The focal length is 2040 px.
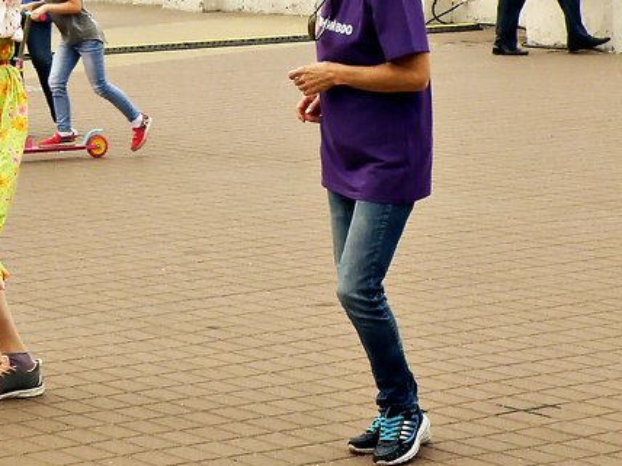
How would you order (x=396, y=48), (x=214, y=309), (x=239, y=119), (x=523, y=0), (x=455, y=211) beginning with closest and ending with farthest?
(x=396, y=48)
(x=214, y=309)
(x=455, y=211)
(x=239, y=119)
(x=523, y=0)

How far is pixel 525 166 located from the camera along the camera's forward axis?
11.5 m

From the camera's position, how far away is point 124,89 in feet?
50.7

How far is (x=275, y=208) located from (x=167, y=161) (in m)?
1.81

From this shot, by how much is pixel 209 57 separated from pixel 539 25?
116 inches

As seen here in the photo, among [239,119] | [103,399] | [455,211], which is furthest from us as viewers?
[239,119]

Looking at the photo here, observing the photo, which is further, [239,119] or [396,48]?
[239,119]

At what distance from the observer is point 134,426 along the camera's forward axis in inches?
249

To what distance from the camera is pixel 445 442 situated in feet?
20.1

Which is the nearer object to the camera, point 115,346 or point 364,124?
point 364,124

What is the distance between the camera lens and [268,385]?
6.80 m

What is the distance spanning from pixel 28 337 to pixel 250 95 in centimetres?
770

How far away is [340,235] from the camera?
5.92 metres

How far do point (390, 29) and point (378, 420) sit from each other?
116 cm

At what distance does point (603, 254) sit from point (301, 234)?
1452 mm

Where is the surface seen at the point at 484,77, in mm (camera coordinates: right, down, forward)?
(1355, -1214, 15930)

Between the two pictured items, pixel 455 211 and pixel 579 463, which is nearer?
pixel 579 463

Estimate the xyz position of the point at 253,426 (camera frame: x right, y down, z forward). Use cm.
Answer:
(-18, 60, 632)

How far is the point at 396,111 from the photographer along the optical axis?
18.8ft

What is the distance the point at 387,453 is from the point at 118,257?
132 inches

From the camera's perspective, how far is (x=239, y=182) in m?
11.1

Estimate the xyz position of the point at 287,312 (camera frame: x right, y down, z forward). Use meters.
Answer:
(-0.09, 0.31, 7.89)

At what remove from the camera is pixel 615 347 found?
7.22 m
